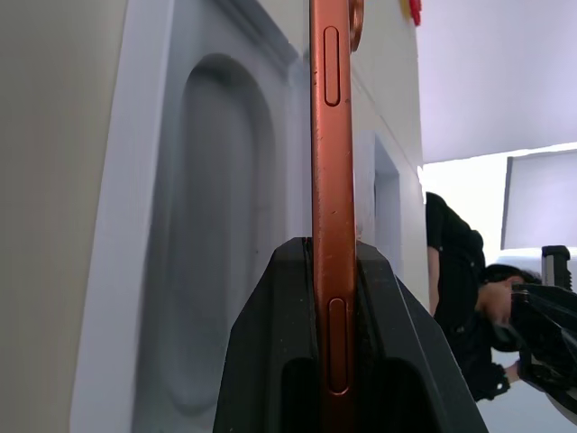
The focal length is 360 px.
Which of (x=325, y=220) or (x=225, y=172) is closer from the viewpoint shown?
(x=325, y=220)

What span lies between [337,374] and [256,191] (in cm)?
10.7

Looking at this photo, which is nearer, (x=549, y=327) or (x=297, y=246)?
(x=297, y=246)

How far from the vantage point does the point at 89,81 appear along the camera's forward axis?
9.9 cm

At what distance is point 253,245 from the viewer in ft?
0.514

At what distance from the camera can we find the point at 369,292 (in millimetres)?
66

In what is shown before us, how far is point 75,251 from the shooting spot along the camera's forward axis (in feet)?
0.298

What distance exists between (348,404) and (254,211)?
10.5cm

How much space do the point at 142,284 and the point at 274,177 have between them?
0.307 feet

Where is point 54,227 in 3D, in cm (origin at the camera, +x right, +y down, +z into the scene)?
(-5.8, 0.2, 8.8)

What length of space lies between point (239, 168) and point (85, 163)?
6.5 centimetres

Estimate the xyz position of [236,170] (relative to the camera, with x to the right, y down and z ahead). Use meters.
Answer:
(-0.022, -0.020, 0.149)

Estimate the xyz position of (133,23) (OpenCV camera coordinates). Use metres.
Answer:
(-0.046, -0.059, 0.106)

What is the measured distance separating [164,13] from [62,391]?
107mm

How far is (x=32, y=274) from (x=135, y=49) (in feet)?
0.225

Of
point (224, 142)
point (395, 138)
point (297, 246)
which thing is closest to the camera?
point (297, 246)

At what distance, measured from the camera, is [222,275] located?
0.134 meters

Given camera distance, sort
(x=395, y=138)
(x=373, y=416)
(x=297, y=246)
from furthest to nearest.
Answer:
(x=395, y=138)
(x=297, y=246)
(x=373, y=416)

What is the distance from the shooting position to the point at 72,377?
0.089 metres

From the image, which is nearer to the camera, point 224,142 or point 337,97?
point 337,97

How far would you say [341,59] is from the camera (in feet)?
0.248

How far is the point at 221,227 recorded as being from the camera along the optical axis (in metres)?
0.137

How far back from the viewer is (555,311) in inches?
5.50
